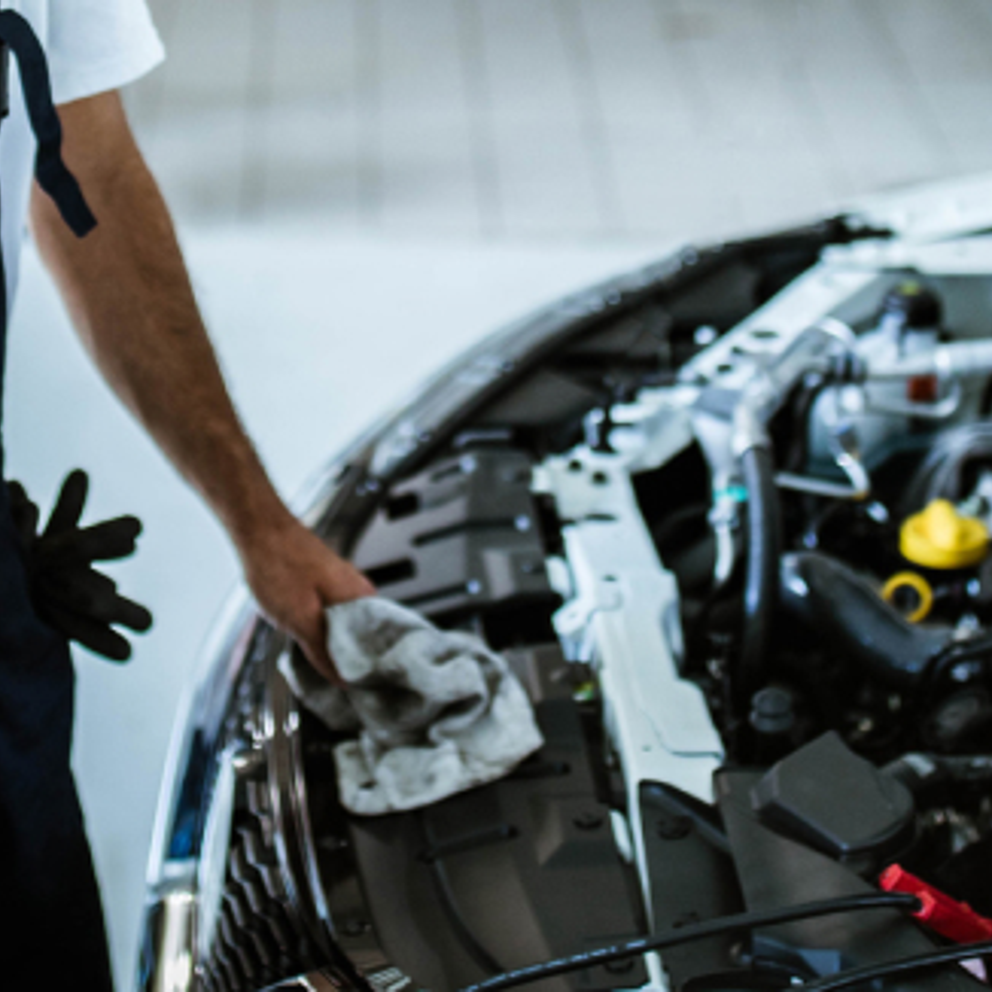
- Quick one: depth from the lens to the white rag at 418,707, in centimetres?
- approx. 164.3 centimetres
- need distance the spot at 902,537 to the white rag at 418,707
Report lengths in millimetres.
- approx. 551 millimetres
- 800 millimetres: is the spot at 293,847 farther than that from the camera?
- yes
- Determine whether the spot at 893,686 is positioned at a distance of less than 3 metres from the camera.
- yes
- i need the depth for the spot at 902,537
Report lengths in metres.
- approx. 2.024 metres
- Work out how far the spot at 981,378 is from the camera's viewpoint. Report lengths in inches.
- approx. 89.8 inches
